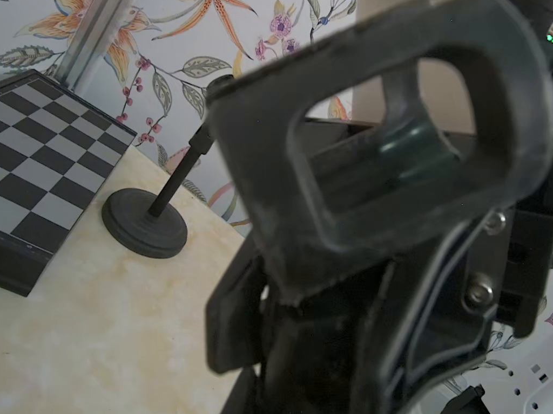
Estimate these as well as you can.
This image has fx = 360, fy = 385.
### Distance from camera to pixel column 8, row 336 minus distance to pixel column 276, row 412: what is it in cm? Return JSON.
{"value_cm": 24}

### What distance is there between pixel column 96, row 59 and pixel column 47, row 337 in cm? Return JSON.
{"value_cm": 55}

### How far off is pixel column 169, row 338 from pixel column 276, row 412 in cm? Return JSON.
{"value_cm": 36}

### Depth difference? pixel column 169, row 338 vs. pixel column 47, row 337. [cm] Return JSON.
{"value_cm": 8}

### Pixel column 120, row 89 or pixel column 517, row 370: which one is nearer the camera? Return JSON.
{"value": "pixel column 517, row 370"}

